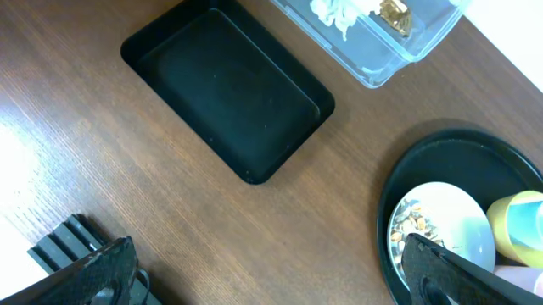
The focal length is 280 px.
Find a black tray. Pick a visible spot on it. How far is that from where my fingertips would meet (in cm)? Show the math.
Where the fingertips would meet: pixel (269, 250), depth ≈ 9.5 cm
Black tray: pixel (226, 101), depth ≈ 41.7 cm
Ahead = object depth - fingertip depth = 41.7 - 9.5 = 32.2 cm
Right of the fingertips ≈ -6.7 cm
Down from the fingertips ≈ -11.2 cm
Total distance = √(ahead² + right² + down²) = √(32.2² + (-6.7)² + (-11.2)²) = 34.7 cm
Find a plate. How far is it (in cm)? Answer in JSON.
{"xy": [455, 215], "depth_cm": 44.2}
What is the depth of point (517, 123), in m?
0.52
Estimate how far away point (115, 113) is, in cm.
38.2
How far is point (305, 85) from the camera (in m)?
0.44
